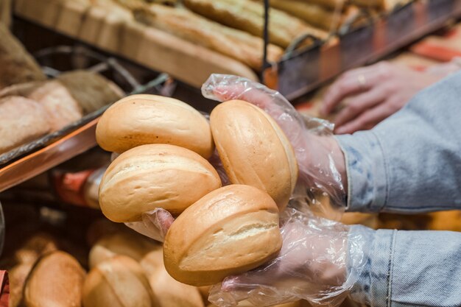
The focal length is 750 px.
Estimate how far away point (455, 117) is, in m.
0.804
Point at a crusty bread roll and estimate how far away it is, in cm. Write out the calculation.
Position in the image: (154, 181)
Opposite edges: (99, 194), (214, 169)
Size in the image = √((214 - 99)² + (194 - 169)²) = 118 px
Actual size ≈ 10.1 cm
Distance from the camera = focal length · actual size / size in the image = 750 · 10.1 / 118 = 64.2 cm
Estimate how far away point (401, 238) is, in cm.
69.0
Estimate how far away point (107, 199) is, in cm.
64.7
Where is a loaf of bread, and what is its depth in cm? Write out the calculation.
Position in the image: (208, 34)
Opposite edges: (137, 9), (278, 59)
Size in the image = √((278 - 137)² + (59 - 9)²) = 150 px
Actual size ≈ 21.5 cm
Distance from the camera = focal length · actual size / size in the image = 750 · 21.5 / 150 = 107.5 cm
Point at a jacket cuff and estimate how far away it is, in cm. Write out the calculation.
Position in the image: (364, 171)
Opposite edges: (359, 132), (370, 211)
Size in the image = √((370 - 359)² + (211 - 132)²) = 80 px
Actual size ≈ 8.7 cm
Distance from the camera = focal length · actual size / size in the image = 750 · 8.7 / 80 = 81.6 cm
